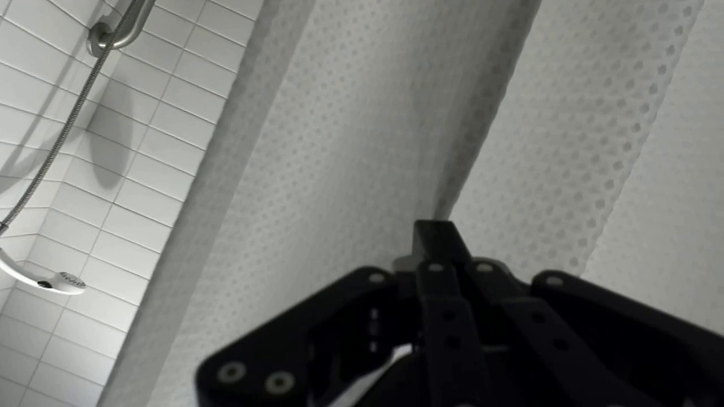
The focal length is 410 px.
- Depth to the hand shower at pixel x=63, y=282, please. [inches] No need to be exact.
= 37
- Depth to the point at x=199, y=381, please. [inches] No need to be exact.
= 3
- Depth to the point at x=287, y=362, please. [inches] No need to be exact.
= 3
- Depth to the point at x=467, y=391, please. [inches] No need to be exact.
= 3
